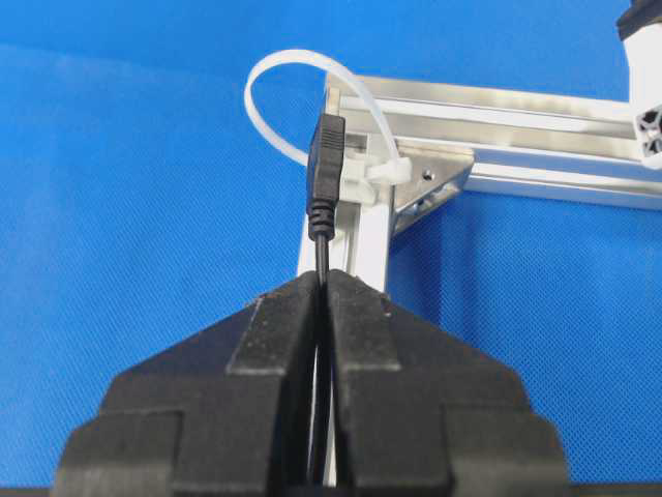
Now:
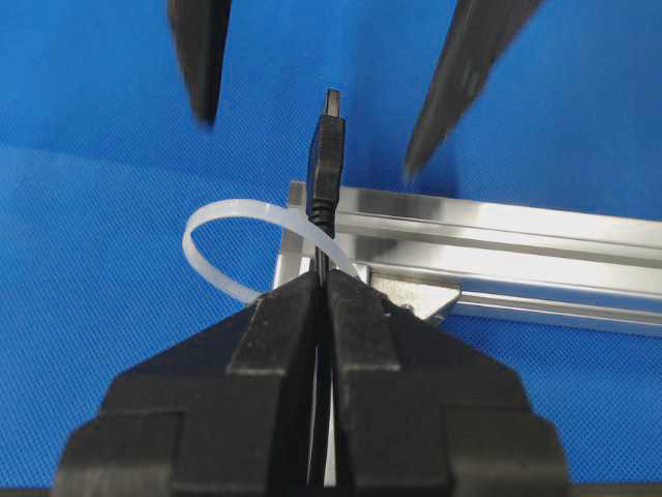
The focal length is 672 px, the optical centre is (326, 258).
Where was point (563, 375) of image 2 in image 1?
[563, 240]
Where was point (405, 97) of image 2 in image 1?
[422, 15]
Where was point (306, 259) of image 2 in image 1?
hidden
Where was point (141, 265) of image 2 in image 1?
[191, 154]
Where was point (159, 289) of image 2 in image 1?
[208, 173]
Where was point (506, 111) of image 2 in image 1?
[513, 26]
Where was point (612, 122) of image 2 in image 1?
[610, 35]
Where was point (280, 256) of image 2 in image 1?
hidden
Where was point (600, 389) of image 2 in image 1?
[595, 251]
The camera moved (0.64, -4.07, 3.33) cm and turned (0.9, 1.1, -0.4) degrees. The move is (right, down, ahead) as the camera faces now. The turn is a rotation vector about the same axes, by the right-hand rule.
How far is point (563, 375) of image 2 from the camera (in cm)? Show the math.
Match in image 1: (563, 240)
Lens distortion: small
Without the rotation = (563, 240) rotated by (-0.9, -1.1, 0.4) degrees = (549, 252)
Disparity in y = 252 - 375 = -123 px
Pixels from centre = 252 - 258 = -6 px
Depth = (focal length * move down - pixels from centre * move ahead) / disparity = (672 * (-4.07) - (-6) * 3.33) / (-123) = (-2735.04 - (-19.98)) / (-123) = -2715.06 / (-123) = 22.1 cm
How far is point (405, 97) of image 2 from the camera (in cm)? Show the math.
Match in image 1: (422, 15)
Lens distortion: small
Without the rotation = (422, 15) rotated by (-0.9, -1.1, 0.4) degrees = (410, 28)
Disparity in y = 28 - 97 = -69 px
Pixels from centre = 28 - 258 = -230 px
Depth = (focal length * move down - pixels from centre * move ahead) / disparity = (672 * (-4.07) - (-230) * 3.33) / (-69) = (-2735.04 - (-765.9)) / (-69) = -1969.14 / (-69) = 28.5 cm
